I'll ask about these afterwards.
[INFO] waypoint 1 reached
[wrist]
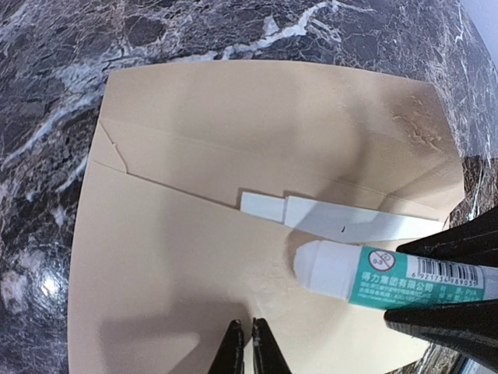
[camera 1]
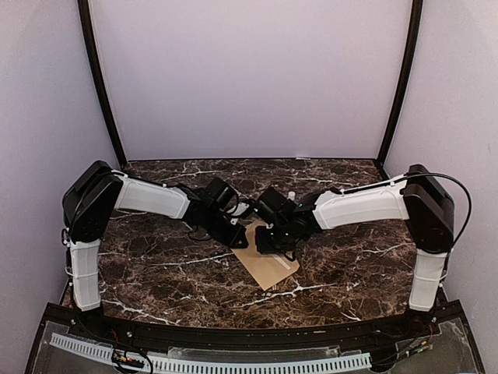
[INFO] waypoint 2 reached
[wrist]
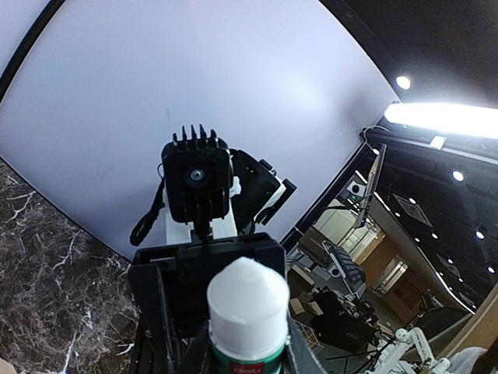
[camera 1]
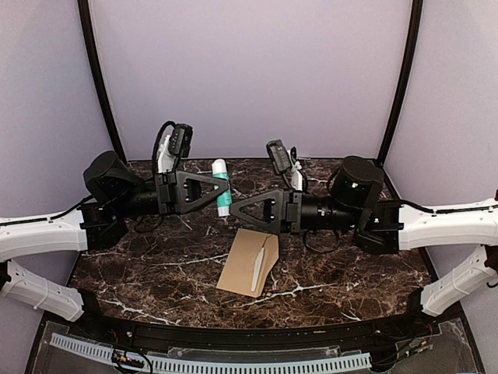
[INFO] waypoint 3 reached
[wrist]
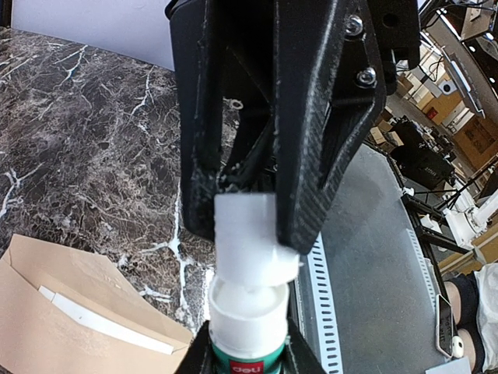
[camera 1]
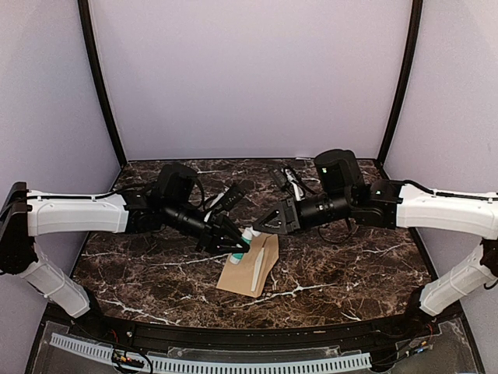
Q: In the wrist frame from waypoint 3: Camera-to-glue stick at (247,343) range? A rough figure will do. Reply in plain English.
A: About 6 centimetres from the camera.
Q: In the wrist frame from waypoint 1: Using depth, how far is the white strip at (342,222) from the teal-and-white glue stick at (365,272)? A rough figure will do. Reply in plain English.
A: Somewhere around 3 centimetres.
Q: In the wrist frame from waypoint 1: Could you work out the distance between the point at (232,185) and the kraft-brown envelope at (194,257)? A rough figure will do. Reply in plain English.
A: 3 centimetres or so.
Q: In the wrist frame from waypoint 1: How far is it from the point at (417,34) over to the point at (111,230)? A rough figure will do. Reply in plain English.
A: 26 centimetres
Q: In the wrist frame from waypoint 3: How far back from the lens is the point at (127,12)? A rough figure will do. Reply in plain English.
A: About 49 centimetres from the camera.
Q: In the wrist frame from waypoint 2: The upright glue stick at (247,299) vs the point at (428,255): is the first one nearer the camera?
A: yes
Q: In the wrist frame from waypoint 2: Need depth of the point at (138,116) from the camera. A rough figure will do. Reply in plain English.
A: Depth: 66 centimetres.
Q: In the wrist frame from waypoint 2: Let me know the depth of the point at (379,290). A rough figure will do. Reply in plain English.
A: Maybe 510 centimetres.
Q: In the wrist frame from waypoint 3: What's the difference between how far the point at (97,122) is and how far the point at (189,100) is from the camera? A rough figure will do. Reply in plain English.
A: by 29 centimetres
